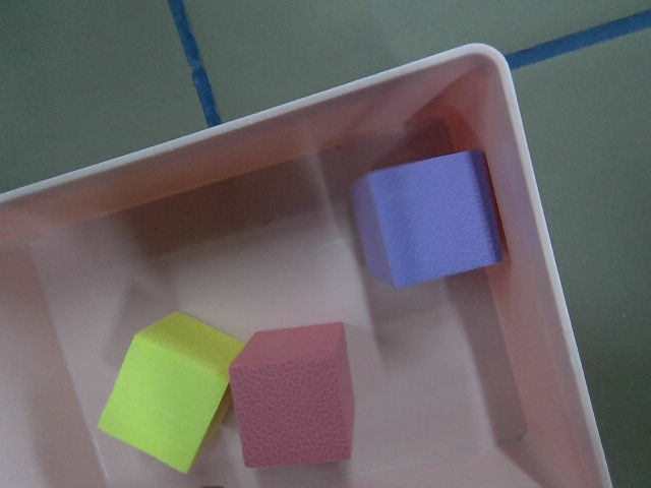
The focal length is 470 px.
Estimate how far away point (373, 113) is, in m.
0.25
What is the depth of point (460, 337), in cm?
31.1
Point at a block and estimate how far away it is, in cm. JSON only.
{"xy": [168, 404], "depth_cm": 27.2}
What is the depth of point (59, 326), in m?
0.34
